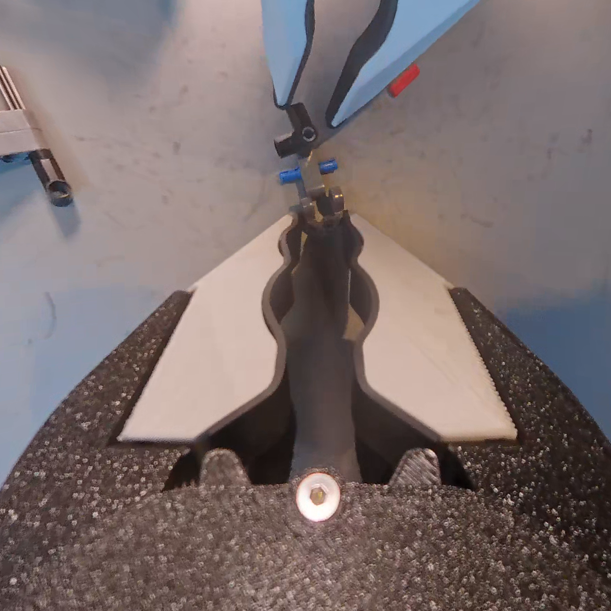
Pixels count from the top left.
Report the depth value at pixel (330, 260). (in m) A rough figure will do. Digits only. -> 0.16
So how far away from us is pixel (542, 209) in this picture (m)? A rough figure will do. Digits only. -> 0.17
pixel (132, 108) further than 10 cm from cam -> Yep.
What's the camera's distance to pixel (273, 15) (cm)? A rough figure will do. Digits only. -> 10
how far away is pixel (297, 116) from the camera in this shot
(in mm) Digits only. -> 127
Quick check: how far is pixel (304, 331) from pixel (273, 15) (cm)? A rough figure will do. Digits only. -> 11
